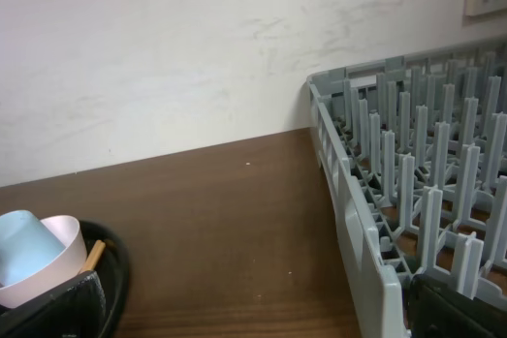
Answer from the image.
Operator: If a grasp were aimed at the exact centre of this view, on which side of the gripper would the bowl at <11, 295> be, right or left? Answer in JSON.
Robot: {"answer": "left"}
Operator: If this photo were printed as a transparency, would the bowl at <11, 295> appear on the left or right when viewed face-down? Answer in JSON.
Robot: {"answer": "right"}
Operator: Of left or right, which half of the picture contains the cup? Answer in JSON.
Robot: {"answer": "left"}
